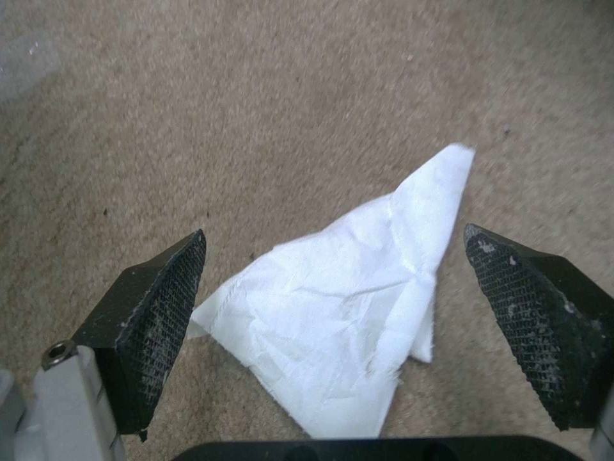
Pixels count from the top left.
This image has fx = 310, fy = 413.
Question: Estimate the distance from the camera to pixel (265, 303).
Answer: Its depth is about 14.4 cm.

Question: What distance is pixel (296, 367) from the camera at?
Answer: About 13.5 cm from the camera.

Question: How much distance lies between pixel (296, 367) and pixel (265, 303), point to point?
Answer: They're about 2.6 cm apart.

